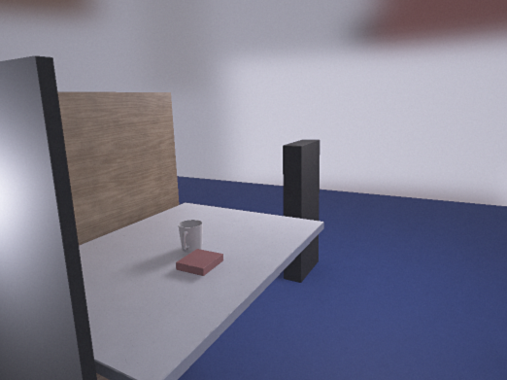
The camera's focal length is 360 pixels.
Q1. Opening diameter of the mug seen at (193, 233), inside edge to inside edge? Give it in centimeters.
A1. 7.4 cm

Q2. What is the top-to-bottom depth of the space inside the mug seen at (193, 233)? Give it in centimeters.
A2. 7.8 cm

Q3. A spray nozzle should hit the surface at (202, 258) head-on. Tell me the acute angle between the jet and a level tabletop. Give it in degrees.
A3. 90°

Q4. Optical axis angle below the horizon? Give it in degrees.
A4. 14°

